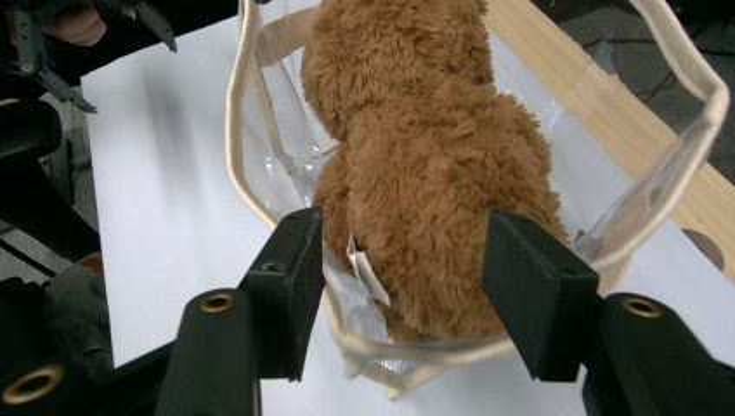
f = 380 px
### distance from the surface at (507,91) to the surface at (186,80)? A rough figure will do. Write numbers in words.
Three hundred ninety-six millimetres

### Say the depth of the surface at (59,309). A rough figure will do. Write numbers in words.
Four hundred thirty-five millimetres

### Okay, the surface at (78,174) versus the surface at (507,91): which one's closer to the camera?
The surface at (507,91)

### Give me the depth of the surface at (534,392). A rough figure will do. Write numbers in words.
Two hundred eighty-four millimetres

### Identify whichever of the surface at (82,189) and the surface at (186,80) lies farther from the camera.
The surface at (82,189)

